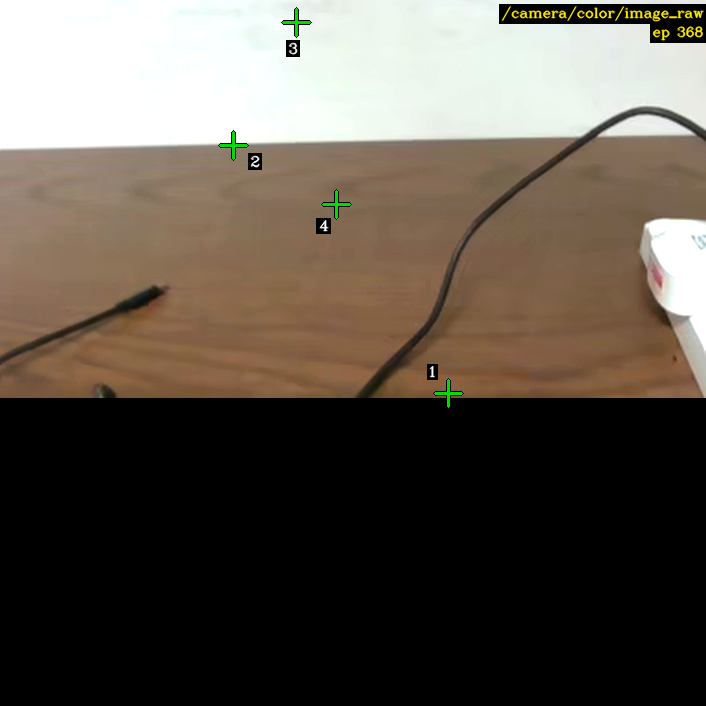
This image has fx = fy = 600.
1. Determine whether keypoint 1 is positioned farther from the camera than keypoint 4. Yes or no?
no
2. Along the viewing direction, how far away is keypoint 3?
59.4 centimeters
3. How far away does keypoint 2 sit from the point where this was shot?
66.5 centimeters
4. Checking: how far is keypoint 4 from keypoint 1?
23.6 centimeters
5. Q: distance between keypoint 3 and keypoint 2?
15.3 centimeters
